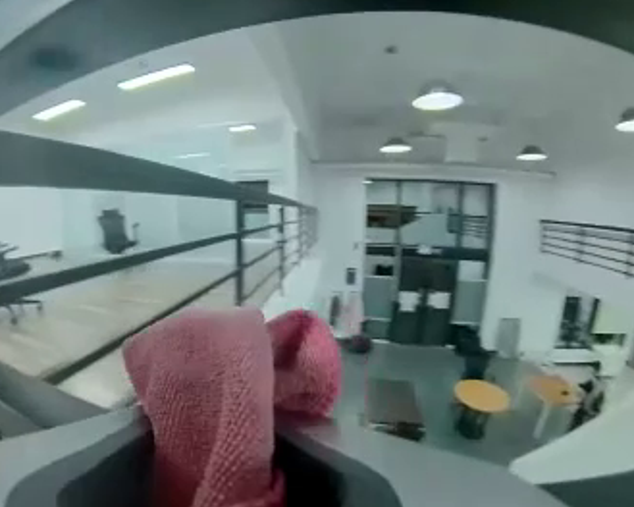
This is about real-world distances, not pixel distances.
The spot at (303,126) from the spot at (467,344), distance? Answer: Straight line: 7.3 m.
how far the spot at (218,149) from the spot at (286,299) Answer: Somewhere around 3.5 m.
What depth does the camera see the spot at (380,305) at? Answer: The camera is 8.7 m from the spot at (380,305).
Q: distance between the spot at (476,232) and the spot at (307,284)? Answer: That's roughly 6.8 m.
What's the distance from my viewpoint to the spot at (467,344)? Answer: That's 8.2 m.
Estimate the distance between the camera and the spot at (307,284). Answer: 3.4 m, roughly.
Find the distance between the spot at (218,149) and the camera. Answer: It's about 4.9 m away.
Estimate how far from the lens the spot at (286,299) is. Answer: It's 2.7 m away.
